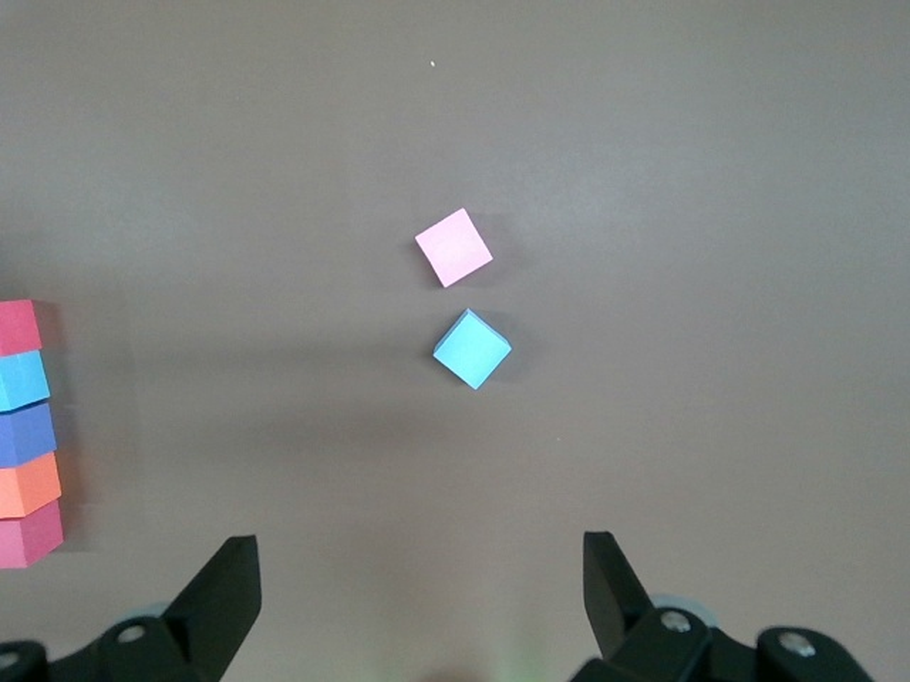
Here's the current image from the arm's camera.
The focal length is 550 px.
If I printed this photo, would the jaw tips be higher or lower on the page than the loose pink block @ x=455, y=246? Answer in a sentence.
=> The jaw tips are lower in the photo.
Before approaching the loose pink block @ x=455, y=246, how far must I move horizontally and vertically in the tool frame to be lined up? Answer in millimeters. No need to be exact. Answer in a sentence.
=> In the gripper's own frame, pointing the fingers straight at the loose pink block @ x=455, y=246 calls for a shift of 12 millimeters right and 112 millimeters up.
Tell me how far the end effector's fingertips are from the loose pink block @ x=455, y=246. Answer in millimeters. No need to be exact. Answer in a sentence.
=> Right now, the loose pink block @ x=455, y=246 is 438 millimeters from the gripper tips.
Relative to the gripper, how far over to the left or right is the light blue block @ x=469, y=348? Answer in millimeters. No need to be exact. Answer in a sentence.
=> The lateral move that lines the hand up with the light blue block @ x=469, y=348 is 27 millimeters right.
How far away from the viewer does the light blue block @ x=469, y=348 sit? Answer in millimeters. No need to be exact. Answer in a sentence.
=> The distance between the lens and the light blue block @ x=469, y=348 is 589 millimeters.
